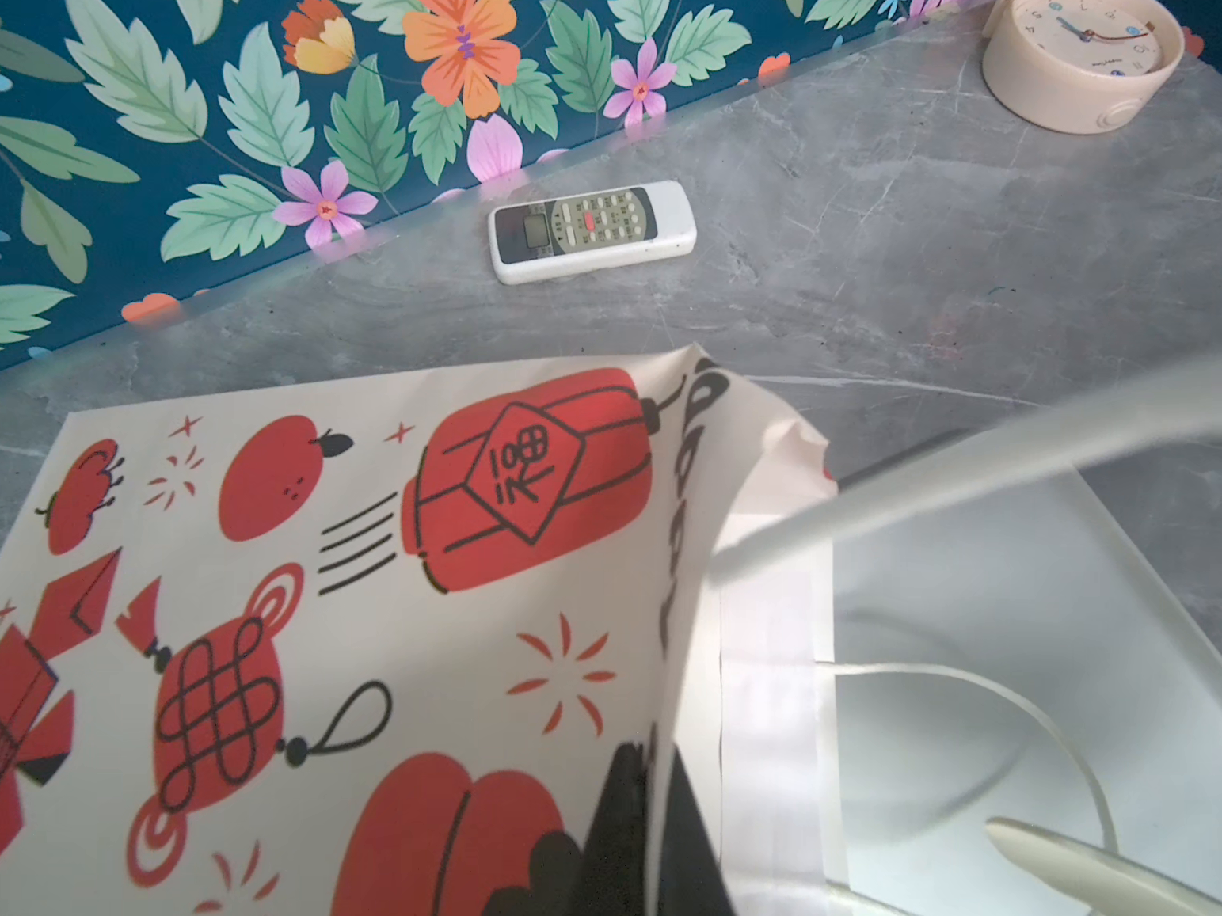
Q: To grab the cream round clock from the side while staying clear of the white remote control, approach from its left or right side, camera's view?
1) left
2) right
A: 2)
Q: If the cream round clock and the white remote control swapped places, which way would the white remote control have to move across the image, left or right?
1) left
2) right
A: 2)
